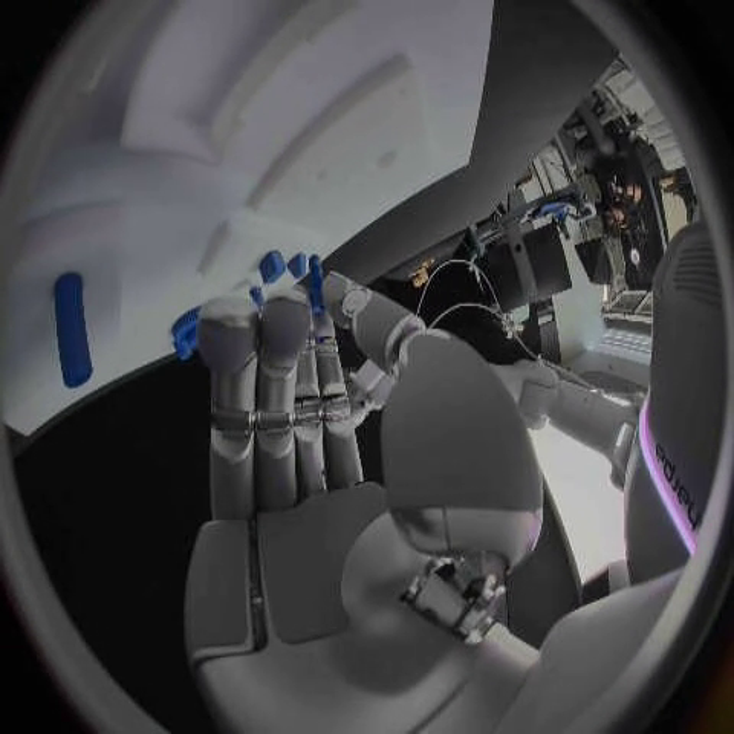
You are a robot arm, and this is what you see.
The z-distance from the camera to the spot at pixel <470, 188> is two hundred forty-one millimetres.
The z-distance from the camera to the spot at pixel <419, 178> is one hundred sixty-seven millimetres.
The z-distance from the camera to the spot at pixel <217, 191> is seventy-eight millimetres.
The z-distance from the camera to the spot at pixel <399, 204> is two hundred twenty millimetres.
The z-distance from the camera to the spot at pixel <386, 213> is two hundred thirty-two millimetres.
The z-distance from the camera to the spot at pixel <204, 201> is seventy-six millimetres.
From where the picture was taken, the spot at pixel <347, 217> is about one hundred eighty-seven millimetres away.
